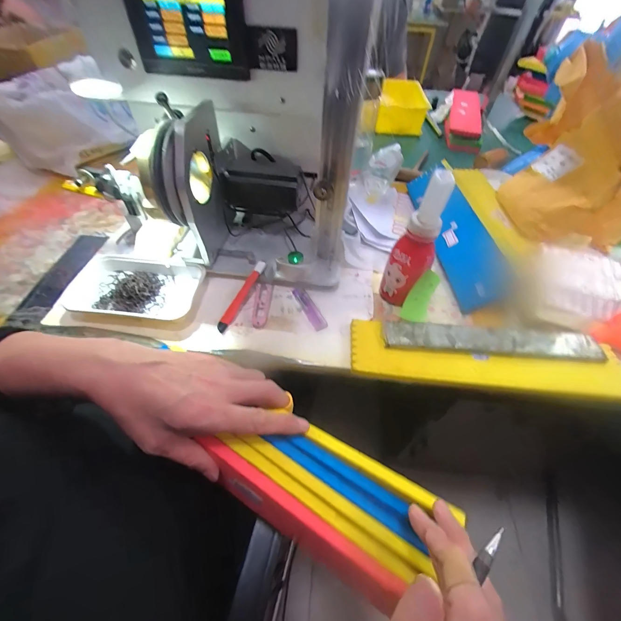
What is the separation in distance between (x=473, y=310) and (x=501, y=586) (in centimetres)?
89.3

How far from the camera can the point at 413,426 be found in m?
0.672

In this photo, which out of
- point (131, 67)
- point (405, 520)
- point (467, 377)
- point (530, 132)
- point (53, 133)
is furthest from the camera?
point (53, 133)

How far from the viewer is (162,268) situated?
0.460 meters

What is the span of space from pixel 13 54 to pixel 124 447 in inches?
40.02

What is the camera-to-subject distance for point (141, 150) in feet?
1.257

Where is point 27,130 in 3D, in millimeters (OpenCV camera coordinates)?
(-564, -359, 598)

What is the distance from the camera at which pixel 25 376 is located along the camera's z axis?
0.255 m

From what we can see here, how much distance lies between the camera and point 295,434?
30.0 cm

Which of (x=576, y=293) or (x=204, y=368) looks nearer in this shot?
(x=204, y=368)

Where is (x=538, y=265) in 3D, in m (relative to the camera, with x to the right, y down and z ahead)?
(0.319, -0.063, 0.420)

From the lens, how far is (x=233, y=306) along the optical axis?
1.400ft

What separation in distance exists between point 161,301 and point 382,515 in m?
0.384

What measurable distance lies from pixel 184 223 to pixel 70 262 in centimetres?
23.8

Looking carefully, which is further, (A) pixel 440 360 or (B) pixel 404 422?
(B) pixel 404 422

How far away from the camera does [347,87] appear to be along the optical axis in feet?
0.941

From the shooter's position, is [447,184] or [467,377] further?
[467,377]

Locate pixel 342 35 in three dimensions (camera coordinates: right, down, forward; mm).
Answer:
(28, -239, 260)

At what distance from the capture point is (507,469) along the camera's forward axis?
2.899 feet

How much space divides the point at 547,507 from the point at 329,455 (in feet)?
3.046

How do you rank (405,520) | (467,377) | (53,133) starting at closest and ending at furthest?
1. (405,520)
2. (467,377)
3. (53,133)

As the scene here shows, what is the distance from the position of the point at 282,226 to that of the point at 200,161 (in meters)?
0.175

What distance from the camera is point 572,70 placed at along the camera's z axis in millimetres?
430
